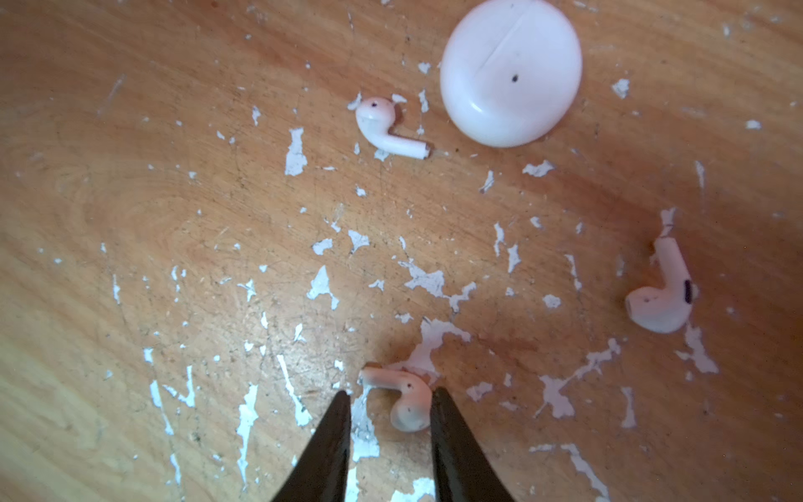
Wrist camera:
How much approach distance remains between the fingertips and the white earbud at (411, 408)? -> 0.8 cm in the pointing direction.
